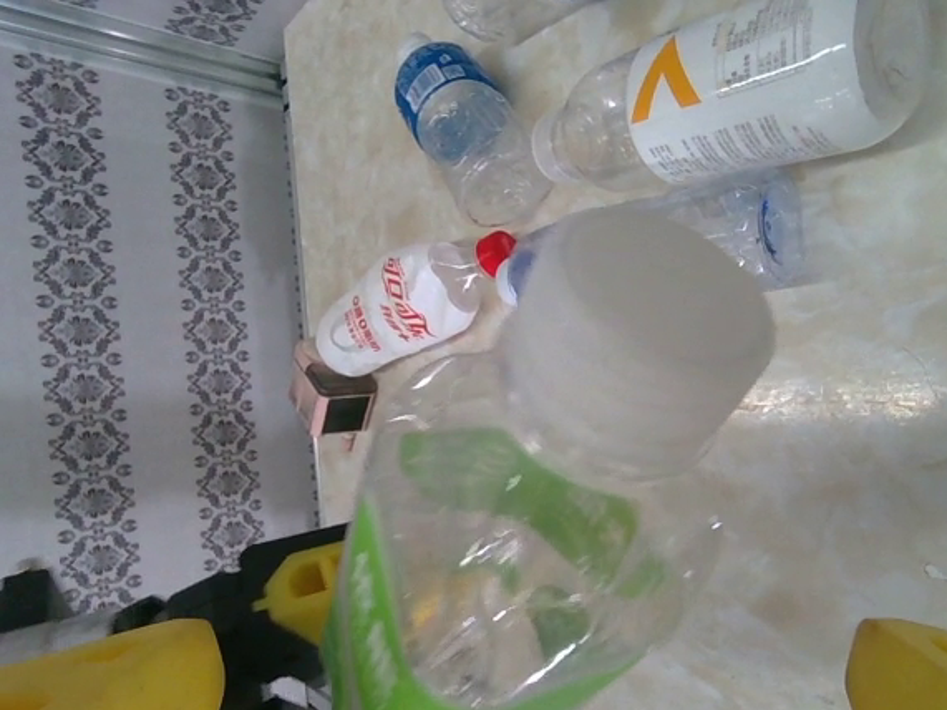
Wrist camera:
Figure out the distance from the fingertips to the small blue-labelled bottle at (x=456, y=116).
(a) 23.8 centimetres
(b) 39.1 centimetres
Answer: (b)
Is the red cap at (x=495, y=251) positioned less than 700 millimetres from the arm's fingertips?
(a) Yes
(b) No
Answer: (a)
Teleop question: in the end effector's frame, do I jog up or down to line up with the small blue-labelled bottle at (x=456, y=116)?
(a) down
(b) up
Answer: (b)
